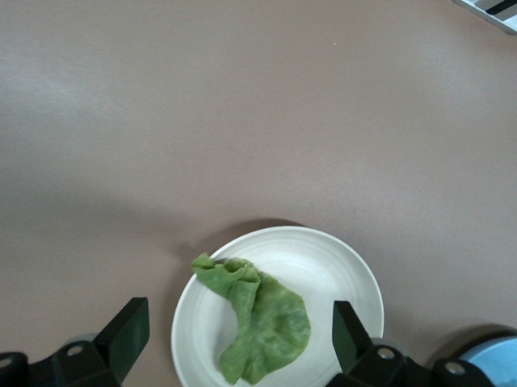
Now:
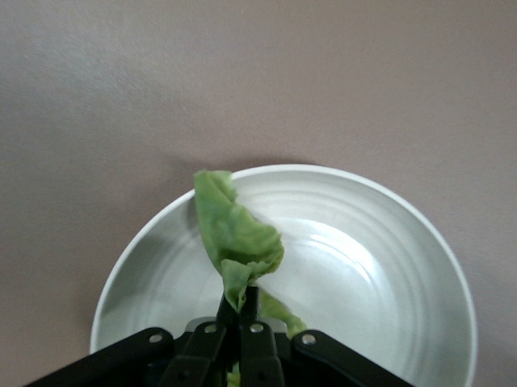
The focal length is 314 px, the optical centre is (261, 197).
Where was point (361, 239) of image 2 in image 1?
[308, 255]
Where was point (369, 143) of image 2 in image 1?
[303, 199]
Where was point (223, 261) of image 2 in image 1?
[236, 285]
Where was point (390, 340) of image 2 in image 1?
hidden
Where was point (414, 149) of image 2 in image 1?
[329, 197]
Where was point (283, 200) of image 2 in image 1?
[262, 243]
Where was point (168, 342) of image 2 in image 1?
on the gripper
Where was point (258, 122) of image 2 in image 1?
[238, 200]
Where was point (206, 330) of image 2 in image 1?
on the gripper
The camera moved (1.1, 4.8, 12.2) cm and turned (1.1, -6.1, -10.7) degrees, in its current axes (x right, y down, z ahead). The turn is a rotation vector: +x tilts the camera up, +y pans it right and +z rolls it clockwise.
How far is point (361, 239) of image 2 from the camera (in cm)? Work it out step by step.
Same point in image 1: (308, 255)
Lens distortion: small
Corrected for the turn = (308, 255) rotated by (-1.1, 6.1, 10.7) degrees = (330, 274)
Parallax in y = 274 − 239 = 35 px
Pixels from centre = 274 − 197 = 77 px
Depth = (focal length × move down − pixels from centre × move ahead) / parallax = (314 × 4.8 − 77 × 12.2) / 35 = (1507.2 − 939.4) / 35 = 567.8 / 35 = 16.2 cm
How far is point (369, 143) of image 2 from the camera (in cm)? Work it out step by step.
Same point in image 1: (303, 199)
Lens distortion: small
Corrected for the turn = (303, 199) rotated by (-1.1, 6.1, 10.7) degrees = (336, 216)
Parallax in y = 216 − 143 = 73 px
Pixels from centre = 216 − 197 = 19 px
Depth = (focal length × move down − pixels from centre × move ahead) / parallax = (314 × 4.8 − 19 × 12.2) / 73 = (1507.2 − 231.8) / 73 = 1275.4 / 73 = 17.5 cm
